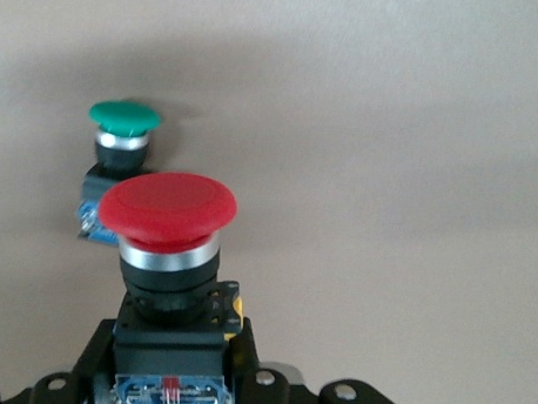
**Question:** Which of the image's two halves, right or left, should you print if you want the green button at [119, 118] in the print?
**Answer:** Left.

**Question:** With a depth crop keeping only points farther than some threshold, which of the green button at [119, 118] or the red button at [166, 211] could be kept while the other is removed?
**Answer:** The green button.

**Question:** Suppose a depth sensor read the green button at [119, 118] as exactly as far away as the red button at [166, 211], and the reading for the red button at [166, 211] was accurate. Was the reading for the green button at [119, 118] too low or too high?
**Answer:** Too low.

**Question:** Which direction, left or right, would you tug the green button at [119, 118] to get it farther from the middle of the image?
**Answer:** Left.

